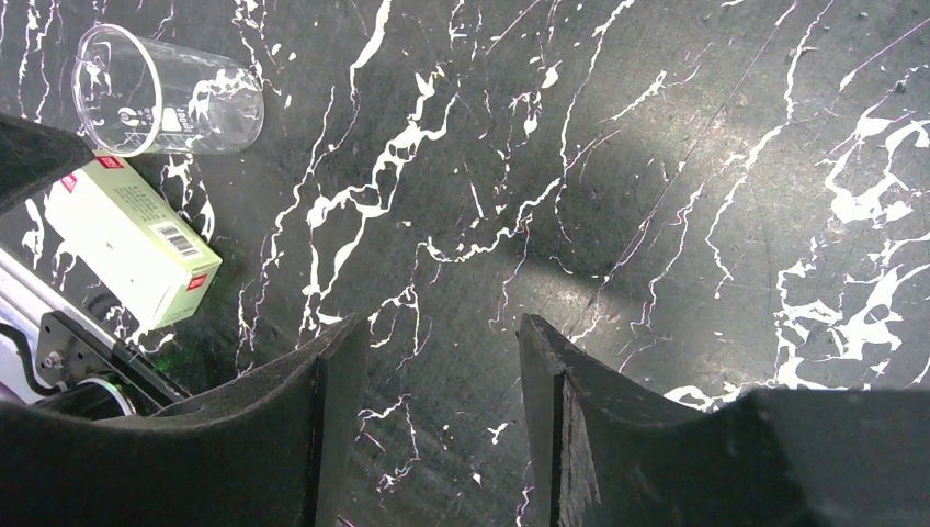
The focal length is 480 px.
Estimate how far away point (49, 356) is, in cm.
39.2
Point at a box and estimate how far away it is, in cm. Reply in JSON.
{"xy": [152, 262], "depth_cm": 28.6}
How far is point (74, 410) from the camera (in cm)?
33.5
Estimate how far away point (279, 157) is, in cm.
27.7
